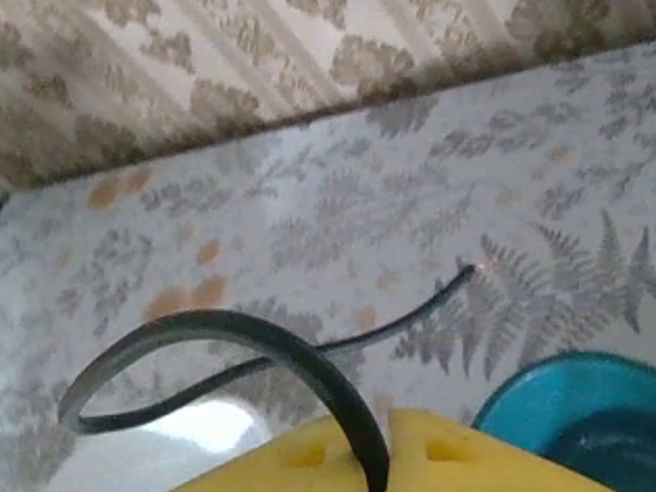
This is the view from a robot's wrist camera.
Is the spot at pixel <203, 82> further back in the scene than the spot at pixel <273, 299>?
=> yes
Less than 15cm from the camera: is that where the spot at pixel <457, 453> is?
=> yes
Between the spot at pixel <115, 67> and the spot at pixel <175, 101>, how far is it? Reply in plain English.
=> The estimated distance from the spot at pixel <115, 67> to the spot at pixel <175, 101> is 5.5cm.
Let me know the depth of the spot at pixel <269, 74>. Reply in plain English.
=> From where the picture was taken, the spot at pixel <269, 74> is about 61.6cm away.
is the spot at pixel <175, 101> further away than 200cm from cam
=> no
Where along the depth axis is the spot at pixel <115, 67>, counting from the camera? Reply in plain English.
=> As far as I can tell, the spot at pixel <115, 67> is 65.0cm from the camera.
